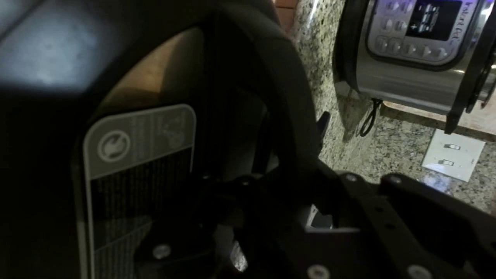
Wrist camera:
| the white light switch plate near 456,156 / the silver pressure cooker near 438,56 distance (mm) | 555 |
